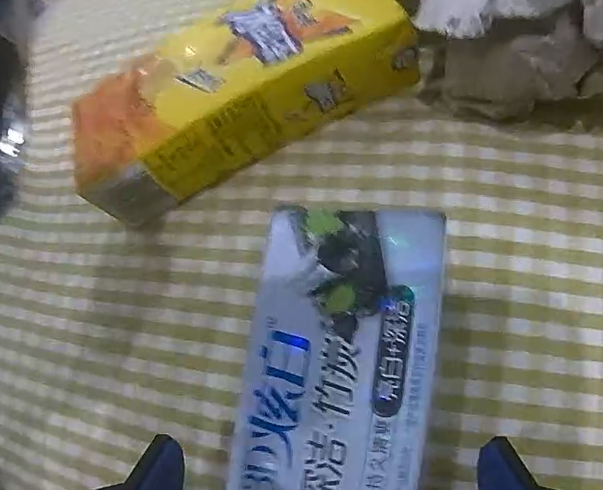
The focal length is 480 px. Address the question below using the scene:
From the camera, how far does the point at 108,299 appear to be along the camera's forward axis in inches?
7.45

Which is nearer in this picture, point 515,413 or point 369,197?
point 515,413

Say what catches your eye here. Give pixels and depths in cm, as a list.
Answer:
- yellow carton (244, 86): 16.1 cm
- pale blue toothpaste box (330, 460): 9.7 cm

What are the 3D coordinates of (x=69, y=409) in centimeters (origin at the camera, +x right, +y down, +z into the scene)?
(-9.9, 6.5, 17.7)

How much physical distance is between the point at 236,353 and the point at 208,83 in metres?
0.098

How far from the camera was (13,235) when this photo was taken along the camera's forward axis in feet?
0.736

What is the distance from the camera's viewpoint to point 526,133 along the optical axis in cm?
15.8

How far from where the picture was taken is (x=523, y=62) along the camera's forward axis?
124mm

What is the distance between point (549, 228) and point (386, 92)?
80 mm

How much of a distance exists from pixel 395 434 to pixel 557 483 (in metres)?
0.065

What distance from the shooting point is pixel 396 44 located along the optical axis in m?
0.160

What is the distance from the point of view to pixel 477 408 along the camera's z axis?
13.0 centimetres

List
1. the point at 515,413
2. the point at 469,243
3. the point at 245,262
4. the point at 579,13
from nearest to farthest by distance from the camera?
the point at 579,13 → the point at 515,413 → the point at 469,243 → the point at 245,262

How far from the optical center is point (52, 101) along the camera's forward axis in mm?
261

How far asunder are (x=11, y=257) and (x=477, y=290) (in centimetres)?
22.2

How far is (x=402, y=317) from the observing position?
104 mm

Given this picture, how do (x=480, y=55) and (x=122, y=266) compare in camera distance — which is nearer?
(x=480, y=55)

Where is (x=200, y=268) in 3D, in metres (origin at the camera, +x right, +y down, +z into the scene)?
(-0.038, 0.008, 0.179)
